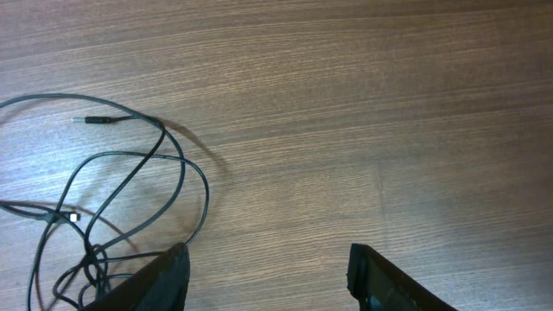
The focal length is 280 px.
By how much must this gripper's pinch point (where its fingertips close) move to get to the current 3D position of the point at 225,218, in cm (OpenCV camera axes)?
(-5.2, 3.4, 20.8)

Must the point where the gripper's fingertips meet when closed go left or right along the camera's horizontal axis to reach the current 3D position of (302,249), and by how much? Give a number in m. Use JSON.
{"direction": "right", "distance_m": 0.032}

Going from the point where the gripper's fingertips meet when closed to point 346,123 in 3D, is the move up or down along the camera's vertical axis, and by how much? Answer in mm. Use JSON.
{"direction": "up", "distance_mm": 69}

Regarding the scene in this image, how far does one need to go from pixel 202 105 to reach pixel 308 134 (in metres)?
0.122

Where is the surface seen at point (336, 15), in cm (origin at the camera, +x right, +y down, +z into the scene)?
(7.2, -16.0, 31.9)

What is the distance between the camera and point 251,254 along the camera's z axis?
30.0 cm

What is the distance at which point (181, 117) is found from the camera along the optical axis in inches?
12.16

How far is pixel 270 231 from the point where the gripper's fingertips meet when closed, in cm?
21.3

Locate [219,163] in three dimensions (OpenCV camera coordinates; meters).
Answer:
(-0.059, 0.010, 0.306)

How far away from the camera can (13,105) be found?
0.307m

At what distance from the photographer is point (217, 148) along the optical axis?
30.7 cm

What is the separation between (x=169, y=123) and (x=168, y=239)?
0.415ft

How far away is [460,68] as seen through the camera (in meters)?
0.318

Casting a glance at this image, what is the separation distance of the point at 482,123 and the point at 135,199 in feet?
1.298

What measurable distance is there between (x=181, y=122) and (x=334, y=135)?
0.556 feet

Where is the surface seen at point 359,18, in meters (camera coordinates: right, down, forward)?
(0.099, -0.157, 0.320)

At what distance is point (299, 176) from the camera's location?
307mm

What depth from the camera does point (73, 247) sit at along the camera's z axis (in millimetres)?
298

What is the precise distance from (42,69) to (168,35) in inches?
5.68

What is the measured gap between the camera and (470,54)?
0.319 meters

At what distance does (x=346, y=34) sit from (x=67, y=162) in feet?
1.118

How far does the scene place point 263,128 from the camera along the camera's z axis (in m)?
0.310
